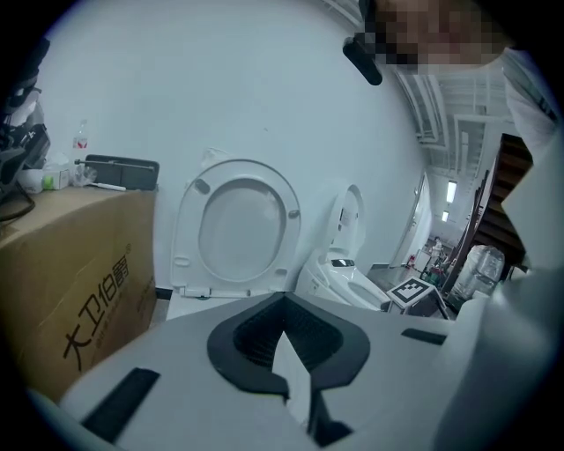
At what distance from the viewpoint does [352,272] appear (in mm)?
826

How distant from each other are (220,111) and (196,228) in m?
0.541

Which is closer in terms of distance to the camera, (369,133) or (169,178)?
(169,178)

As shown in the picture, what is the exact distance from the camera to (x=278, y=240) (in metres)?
0.418

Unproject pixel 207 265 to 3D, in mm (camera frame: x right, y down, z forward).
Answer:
(-203, 106, 327)

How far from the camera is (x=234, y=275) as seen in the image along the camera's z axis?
375 millimetres

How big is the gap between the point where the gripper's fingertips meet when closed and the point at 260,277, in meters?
0.329

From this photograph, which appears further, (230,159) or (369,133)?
(369,133)

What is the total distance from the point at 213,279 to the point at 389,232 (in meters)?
2.043

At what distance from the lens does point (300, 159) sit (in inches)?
27.03

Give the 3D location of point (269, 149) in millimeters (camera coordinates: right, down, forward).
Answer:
(-64, -381, 598)

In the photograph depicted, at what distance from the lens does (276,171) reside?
36.4 cm

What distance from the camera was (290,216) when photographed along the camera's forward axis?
41.0 centimetres

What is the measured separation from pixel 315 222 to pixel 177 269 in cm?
77.9

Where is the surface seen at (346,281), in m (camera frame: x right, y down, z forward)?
(0.374, 0.318, 0.699)

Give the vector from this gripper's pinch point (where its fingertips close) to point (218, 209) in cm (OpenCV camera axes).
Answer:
(-17.4, -9.9, 21.4)

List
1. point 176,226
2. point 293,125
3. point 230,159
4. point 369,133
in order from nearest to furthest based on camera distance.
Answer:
1. point 176,226
2. point 230,159
3. point 293,125
4. point 369,133

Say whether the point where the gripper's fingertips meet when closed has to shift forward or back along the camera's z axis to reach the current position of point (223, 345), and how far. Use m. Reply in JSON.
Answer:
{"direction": "back", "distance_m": 0.067}

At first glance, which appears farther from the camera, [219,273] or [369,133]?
[369,133]

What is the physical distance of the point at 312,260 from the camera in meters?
0.824

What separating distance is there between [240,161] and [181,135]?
1.301 feet

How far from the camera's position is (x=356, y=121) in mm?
754

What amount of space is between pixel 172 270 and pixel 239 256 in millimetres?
187

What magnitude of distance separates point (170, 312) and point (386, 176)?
5.830 ft

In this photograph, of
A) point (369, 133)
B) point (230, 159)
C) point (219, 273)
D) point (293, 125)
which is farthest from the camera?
point (369, 133)

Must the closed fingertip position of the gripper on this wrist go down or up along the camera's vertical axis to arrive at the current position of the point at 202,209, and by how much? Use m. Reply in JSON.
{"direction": "up", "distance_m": 0.096}

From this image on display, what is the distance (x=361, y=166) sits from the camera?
2.965 ft
